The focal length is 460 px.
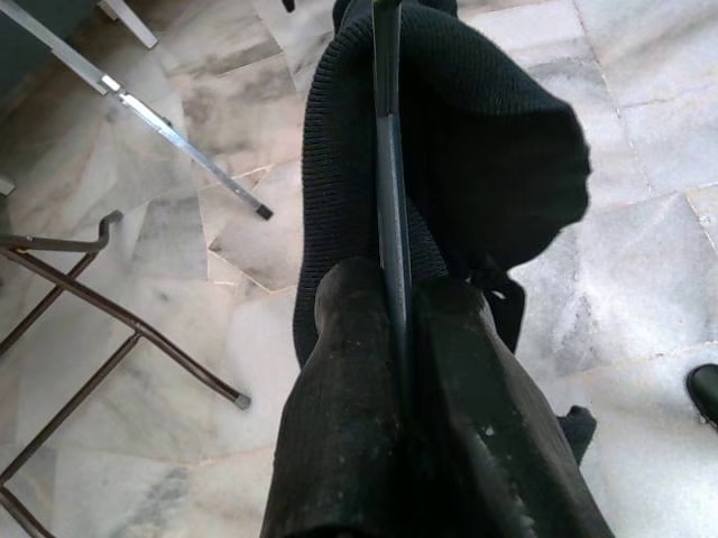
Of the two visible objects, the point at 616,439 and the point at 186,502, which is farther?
the point at 186,502

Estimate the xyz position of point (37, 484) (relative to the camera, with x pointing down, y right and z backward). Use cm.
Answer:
(45.0, -67.5, -93.7)

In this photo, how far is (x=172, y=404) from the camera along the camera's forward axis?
35.84 inches

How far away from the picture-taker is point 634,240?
76.2 cm

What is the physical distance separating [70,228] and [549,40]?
4.053ft

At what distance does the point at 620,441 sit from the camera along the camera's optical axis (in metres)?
0.666

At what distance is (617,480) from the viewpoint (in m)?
0.651

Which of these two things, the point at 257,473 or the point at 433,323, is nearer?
the point at 433,323

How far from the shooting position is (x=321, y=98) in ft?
0.340

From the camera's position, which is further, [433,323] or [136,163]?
[136,163]

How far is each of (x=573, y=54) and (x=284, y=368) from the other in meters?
0.850

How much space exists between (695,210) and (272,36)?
3.452ft

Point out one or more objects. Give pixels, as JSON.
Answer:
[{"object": "hanger", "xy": [386, 168]}]

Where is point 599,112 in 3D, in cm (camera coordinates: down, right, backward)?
(-29.3, 44.5, -85.8)

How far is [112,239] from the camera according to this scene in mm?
1120

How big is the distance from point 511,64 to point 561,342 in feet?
2.323

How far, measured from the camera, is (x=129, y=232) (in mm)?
1112

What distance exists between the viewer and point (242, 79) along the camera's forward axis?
3.876 ft
